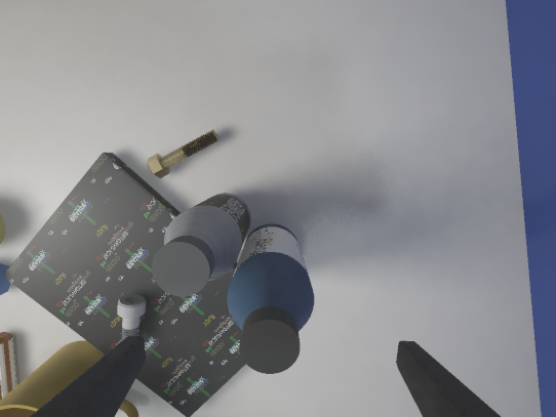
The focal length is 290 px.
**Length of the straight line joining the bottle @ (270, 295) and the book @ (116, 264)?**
roughly 19.6 cm

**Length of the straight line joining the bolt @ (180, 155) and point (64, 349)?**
roughly 24.4 cm

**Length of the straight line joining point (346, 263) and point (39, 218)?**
roughly 31.8 cm

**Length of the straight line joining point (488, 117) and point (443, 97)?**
roughly 4.8 cm

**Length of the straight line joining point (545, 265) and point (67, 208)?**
roughly 46.3 cm

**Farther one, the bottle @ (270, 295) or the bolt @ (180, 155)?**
I'd go with the bolt.

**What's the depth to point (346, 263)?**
Somewhere near 29.9 cm.

